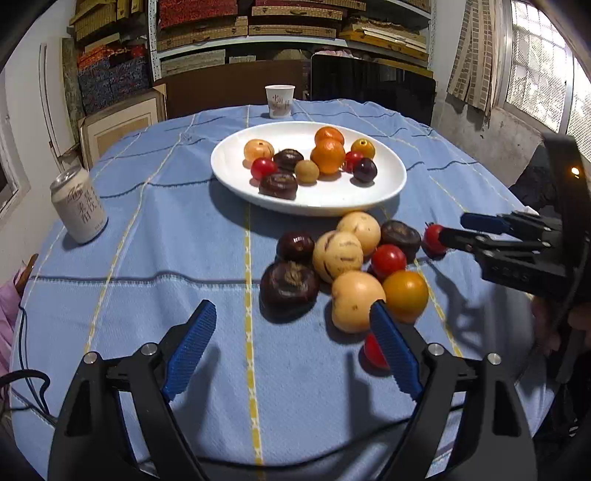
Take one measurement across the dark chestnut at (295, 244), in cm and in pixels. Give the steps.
Physical size ≈ 2.4 cm
Endpoints: (292, 260), (298, 231)
Size in pixels = √((298 − 292)² + (260 − 231)²) = 30 px
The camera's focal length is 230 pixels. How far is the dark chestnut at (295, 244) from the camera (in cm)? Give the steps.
Distance from the camera = focal length × physical size / size in pixels = 230 × 2.4 / 30 = 18.4 cm
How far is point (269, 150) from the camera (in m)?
0.280
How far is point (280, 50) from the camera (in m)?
1.027
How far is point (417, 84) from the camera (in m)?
1.141
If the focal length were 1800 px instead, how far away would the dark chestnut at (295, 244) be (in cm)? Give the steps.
Distance from the camera = focal length × physical size / size in pixels = 1800 × 2.4 / 30 = 144.0 cm
